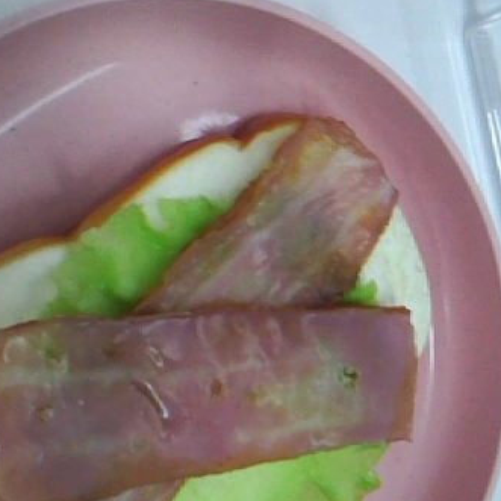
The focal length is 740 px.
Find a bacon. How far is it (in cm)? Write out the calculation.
Position in the image: (100, 409)
Opposite edges: (183, 314), (206, 473)
Size in pixels = sqrt((206 - 183)**2 + (473 - 314)**2) = 161 px
Actual size ~ 4.2 cm
Distance = focal length * actual size / size in pixels = 740 * 4.2 / 161 = 19.3 cm
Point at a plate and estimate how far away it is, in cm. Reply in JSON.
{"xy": [17, 133], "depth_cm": 19.4}
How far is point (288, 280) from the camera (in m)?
0.208
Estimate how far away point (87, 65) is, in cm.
19.8
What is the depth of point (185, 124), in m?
0.218
